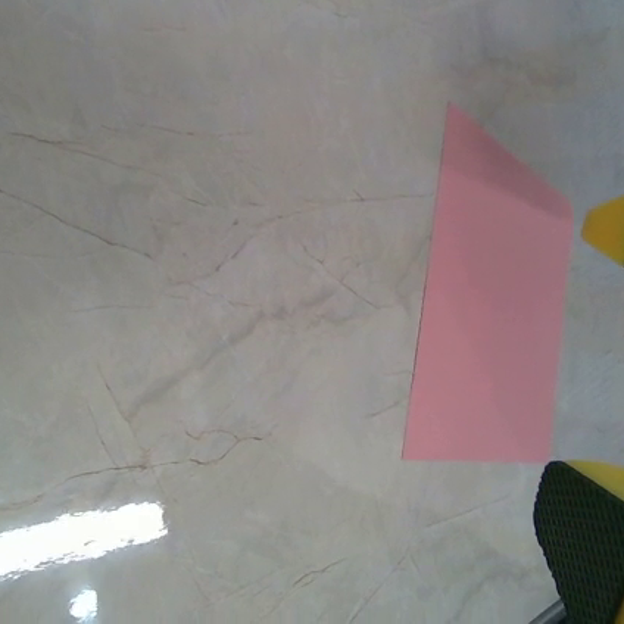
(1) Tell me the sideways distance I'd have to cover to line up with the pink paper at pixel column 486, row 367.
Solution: right by 14.2 cm
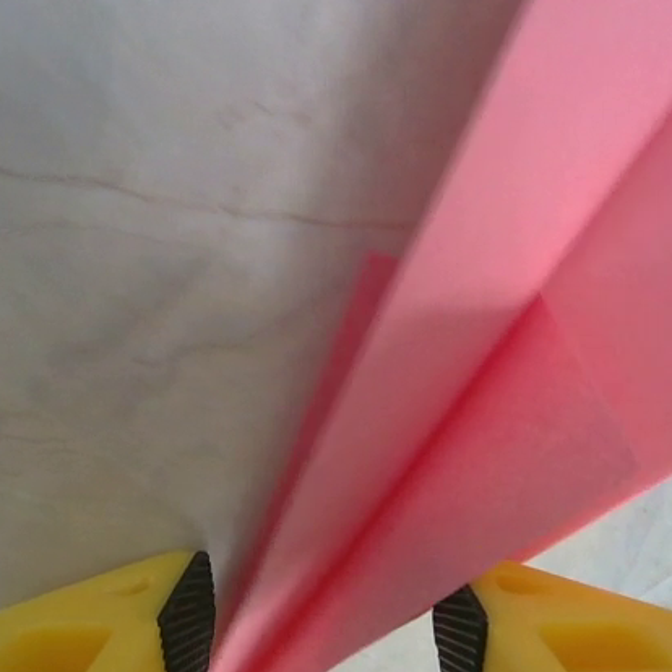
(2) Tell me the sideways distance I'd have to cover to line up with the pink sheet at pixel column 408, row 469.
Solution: right by 1.4 cm
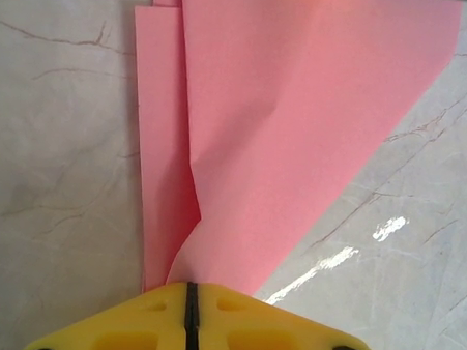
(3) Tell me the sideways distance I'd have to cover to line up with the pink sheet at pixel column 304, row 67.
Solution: right by 2.8 cm
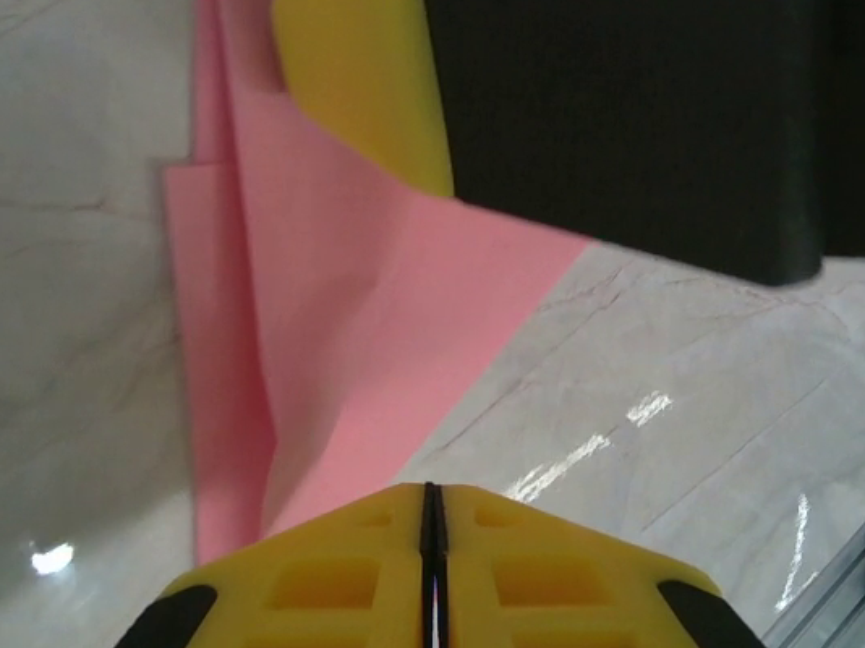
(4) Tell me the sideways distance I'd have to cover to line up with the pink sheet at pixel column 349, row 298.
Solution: left by 1.5 cm
